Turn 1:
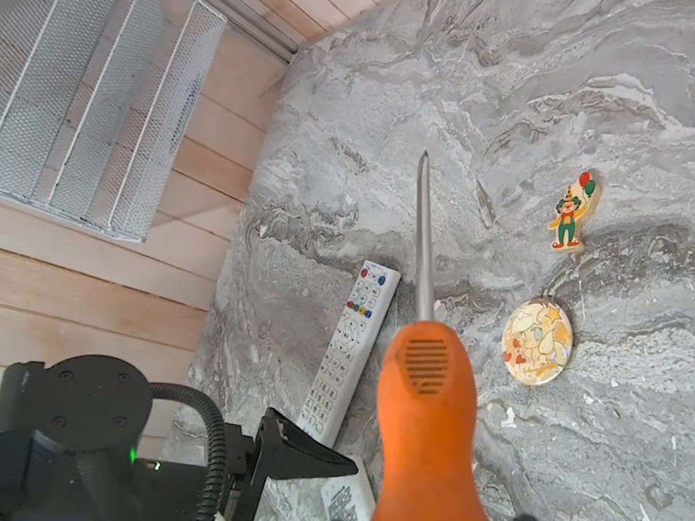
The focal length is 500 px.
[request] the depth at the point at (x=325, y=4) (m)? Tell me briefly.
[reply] About 0.785 m.
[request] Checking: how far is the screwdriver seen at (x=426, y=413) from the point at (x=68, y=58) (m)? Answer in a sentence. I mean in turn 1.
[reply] My estimate is 0.753 m.
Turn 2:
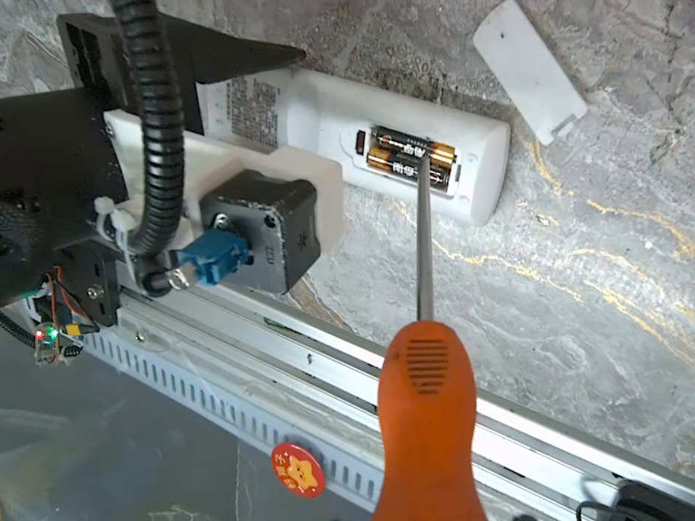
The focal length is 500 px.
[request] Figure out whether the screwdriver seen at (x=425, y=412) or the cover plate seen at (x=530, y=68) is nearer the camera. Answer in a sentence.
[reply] The screwdriver is closest.
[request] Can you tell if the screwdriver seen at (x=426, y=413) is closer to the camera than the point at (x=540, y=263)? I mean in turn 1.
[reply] yes
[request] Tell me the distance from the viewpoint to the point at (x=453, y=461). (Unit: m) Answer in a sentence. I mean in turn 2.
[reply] The depth is 0.090 m.
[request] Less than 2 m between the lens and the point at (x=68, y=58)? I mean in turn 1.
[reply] yes
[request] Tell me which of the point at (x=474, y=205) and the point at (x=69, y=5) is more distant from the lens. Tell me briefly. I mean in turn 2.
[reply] the point at (x=69, y=5)
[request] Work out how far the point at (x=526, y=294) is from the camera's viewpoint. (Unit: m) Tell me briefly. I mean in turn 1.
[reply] Close to 0.359 m.
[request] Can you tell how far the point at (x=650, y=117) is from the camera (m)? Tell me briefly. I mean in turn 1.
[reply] Somewhere near 0.319 m.
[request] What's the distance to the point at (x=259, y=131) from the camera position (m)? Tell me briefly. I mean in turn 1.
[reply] Estimated at 0.928 m.
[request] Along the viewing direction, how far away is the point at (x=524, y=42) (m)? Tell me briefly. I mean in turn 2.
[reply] Roughly 0.211 m.
